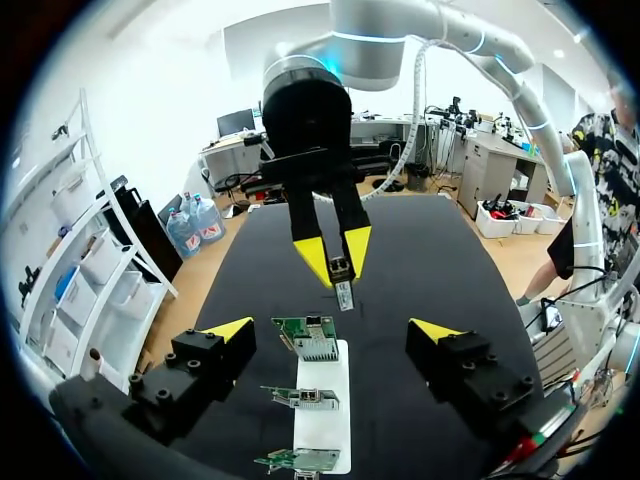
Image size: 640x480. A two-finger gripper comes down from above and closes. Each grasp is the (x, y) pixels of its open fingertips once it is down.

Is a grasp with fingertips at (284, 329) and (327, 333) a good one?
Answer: No

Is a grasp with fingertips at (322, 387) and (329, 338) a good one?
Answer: No

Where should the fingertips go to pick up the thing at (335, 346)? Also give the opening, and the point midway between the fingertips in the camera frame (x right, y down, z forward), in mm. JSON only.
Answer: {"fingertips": [[270, 328], [343, 333]], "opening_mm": 85, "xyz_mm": [-27, 97, 219]}

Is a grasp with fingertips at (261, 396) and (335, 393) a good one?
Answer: Yes

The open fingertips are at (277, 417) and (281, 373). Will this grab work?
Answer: Yes

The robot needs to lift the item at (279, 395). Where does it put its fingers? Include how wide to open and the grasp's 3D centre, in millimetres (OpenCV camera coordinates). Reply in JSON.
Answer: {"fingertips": [[294, 413], [296, 382]], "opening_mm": 34, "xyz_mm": [-33, 147, 161]}

